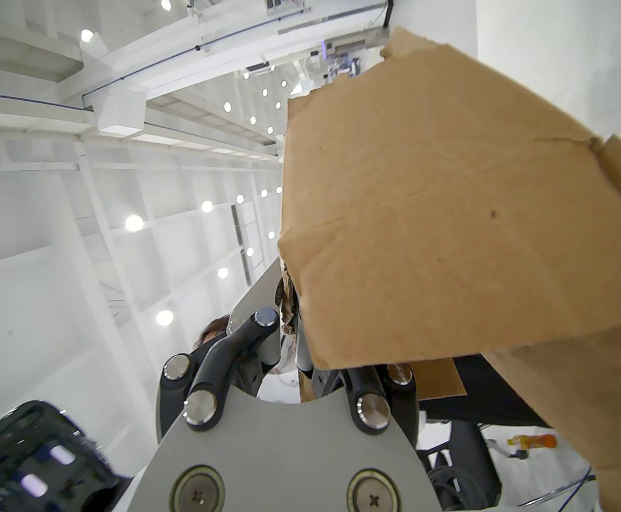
**Question:** Please estimate how far the spot at pixel (207, 265) lies from the spot at pixel (137, 316). In metres, please.
**Answer:** 1.4 metres

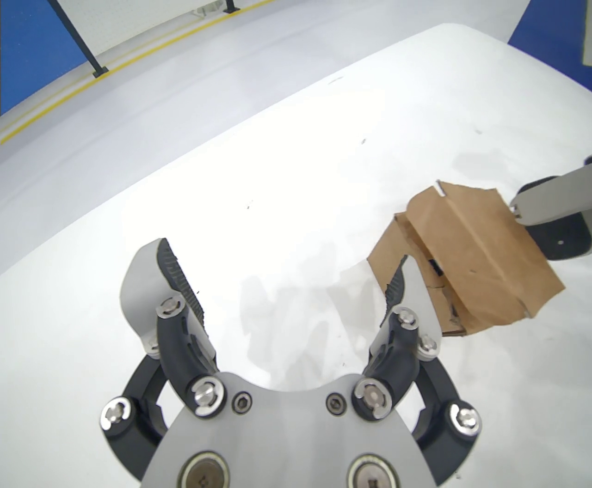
**Question:** Please estimate how far the spot at pixel (83, 173) lies from the spot at pixel (262, 289). In metres, please.
**Answer:** 1.7 metres

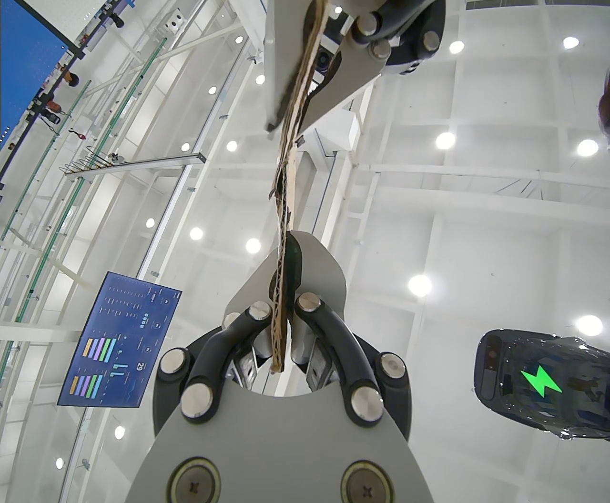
**Question:** Please estimate how far the spot at pixel (456, 155) lies from the spot at pixel (525, 272). In metres, please.
**Answer:** 1.6 metres

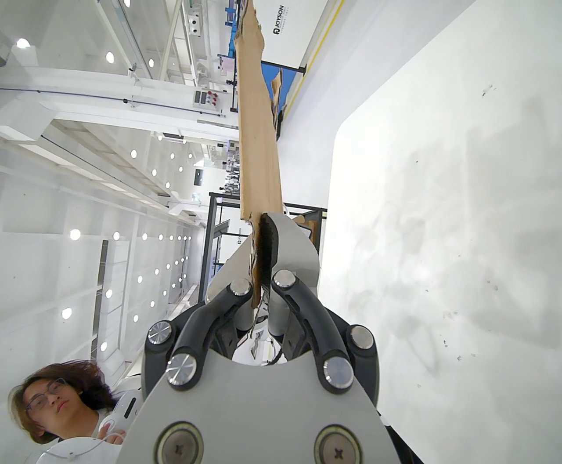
**Question:** Please estimate how far the spot at pixel (301, 193) lies from the spot at pixel (280, 52). In metres, please.
**Answer:** 2.1 metres

